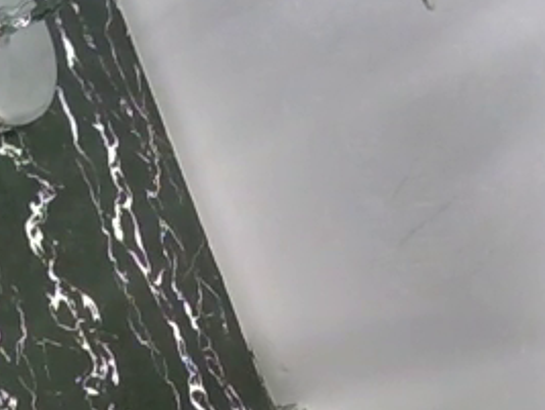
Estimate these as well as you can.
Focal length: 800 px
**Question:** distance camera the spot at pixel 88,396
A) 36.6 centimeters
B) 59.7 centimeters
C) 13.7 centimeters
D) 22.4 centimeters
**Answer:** B

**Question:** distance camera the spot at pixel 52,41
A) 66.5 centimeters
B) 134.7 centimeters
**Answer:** A

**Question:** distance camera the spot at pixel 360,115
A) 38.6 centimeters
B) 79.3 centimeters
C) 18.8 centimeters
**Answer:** B

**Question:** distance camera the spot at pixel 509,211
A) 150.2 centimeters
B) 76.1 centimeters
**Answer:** B

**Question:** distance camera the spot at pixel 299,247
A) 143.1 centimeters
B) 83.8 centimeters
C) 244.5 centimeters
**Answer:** B

